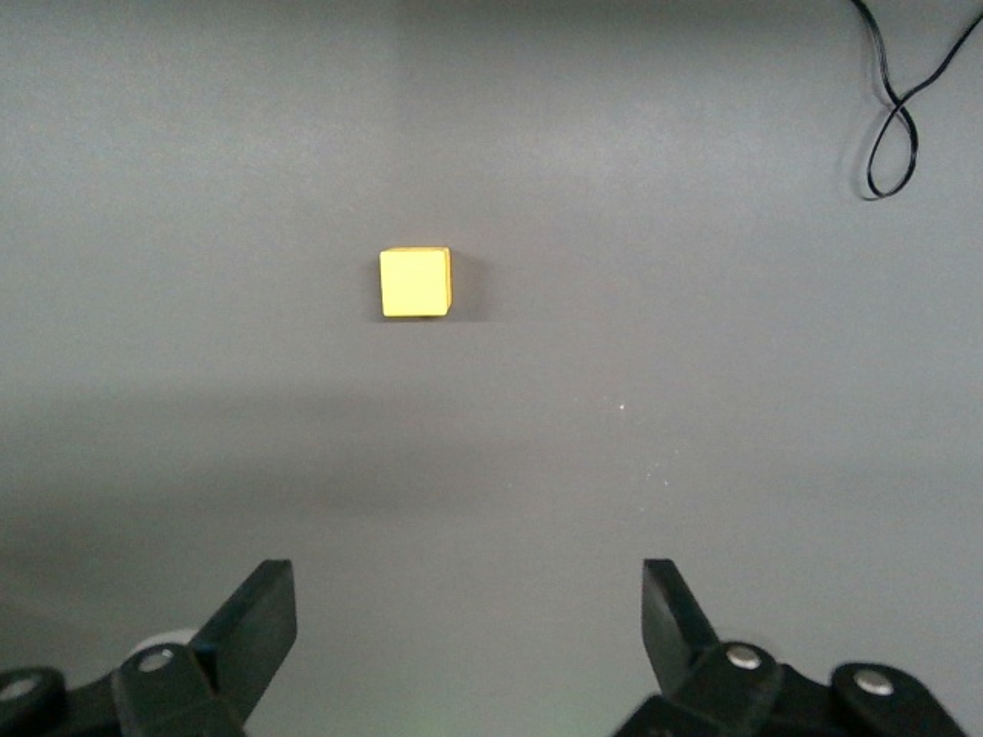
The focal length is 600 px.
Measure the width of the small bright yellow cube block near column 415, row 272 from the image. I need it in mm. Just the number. 53
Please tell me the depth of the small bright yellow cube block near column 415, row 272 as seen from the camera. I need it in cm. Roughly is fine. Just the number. 46
